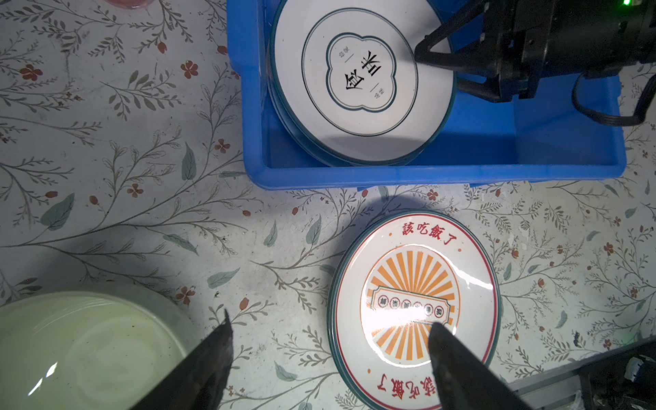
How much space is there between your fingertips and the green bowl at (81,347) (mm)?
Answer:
About 245 millimeters.
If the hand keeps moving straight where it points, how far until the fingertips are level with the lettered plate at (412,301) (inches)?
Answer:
5.0 inches from the fingertips.
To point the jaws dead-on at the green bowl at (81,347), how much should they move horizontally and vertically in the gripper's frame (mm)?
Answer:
To center the green bowl at (81,347) on the tool axis, the gripper moves 212 millimeters to the left and 104 millimeters down.
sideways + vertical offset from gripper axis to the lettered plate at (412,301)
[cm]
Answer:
You'd move 9.8 centimeters to the right and 12.3 centimeters down.
